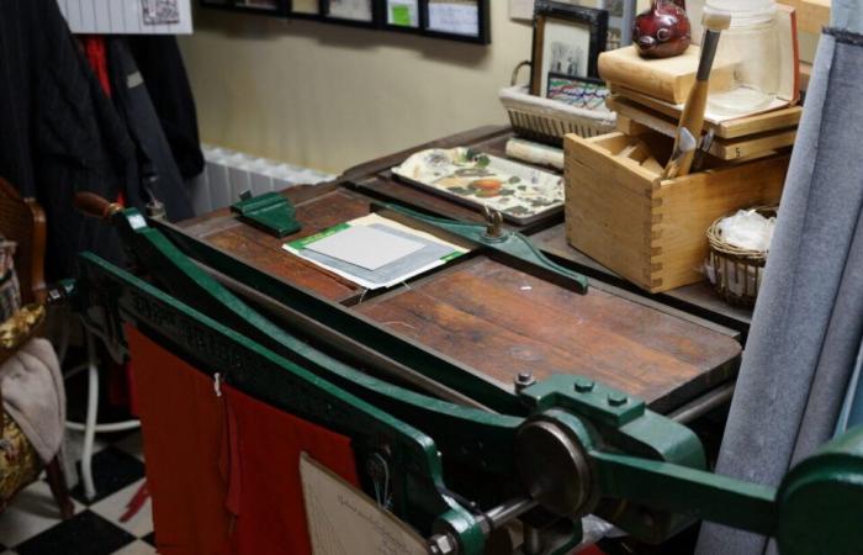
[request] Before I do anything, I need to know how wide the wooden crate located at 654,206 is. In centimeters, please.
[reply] 30.2
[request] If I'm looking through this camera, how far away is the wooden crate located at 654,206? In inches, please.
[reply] 90.2
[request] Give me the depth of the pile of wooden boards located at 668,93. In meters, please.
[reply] 2.342
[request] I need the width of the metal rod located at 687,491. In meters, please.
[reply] 0.050
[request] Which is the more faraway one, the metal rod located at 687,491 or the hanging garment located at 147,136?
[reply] hanging garment
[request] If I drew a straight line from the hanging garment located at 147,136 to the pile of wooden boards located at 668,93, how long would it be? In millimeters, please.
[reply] 1659
